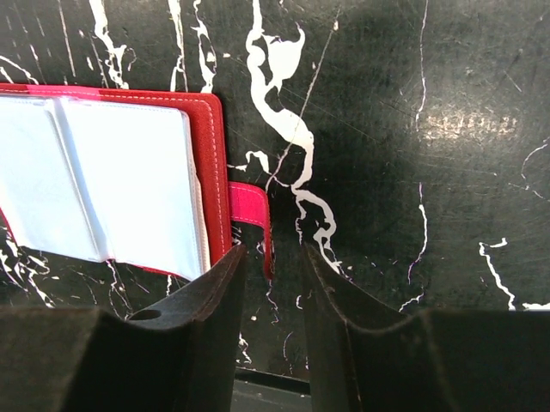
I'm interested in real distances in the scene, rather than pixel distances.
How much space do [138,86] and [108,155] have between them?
0.04 meters

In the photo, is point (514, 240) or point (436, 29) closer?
point (436, 29)

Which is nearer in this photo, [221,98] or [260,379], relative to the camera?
[221,98]

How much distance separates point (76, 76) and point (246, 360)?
198 millimetres

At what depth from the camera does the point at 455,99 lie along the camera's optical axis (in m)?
0.12

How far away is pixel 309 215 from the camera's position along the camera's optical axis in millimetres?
161

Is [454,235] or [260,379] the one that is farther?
[260,379]

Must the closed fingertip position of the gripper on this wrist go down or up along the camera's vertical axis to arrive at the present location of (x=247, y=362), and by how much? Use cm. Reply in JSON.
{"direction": "down", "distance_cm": 8.7}

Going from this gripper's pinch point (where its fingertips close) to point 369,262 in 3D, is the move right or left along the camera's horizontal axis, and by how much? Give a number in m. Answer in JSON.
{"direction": "right", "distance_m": 0.048}

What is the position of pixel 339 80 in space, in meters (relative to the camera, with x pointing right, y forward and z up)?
(0.025, 0.128, 0.049)

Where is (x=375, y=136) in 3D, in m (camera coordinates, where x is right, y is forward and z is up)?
(0.040, 0.135, 0.029)

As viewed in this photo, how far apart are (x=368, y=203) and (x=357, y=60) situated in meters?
0.06

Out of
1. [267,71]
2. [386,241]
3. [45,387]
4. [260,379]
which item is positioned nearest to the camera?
[45,387]

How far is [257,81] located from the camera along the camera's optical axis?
13.6 cm

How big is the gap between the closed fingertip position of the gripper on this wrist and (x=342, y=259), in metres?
0.04

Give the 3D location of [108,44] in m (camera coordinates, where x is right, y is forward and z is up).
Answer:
(-0.072, 0.145, 0.072)

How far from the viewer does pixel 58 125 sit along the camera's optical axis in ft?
0.52

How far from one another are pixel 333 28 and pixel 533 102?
0.242 feet

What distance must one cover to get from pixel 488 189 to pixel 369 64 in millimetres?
69

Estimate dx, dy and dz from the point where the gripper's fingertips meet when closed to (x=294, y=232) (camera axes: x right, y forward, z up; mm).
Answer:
(11, 19, 8)

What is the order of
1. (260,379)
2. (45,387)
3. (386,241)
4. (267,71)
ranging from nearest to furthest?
(45,387), (267,71), (386,241), (260,379)

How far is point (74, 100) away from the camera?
152 millimetres

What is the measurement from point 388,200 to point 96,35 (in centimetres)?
14.5

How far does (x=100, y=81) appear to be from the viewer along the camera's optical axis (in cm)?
15.4

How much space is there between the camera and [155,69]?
14.5cm

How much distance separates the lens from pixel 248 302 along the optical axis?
0.663 ft

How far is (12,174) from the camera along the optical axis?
7.43 inches
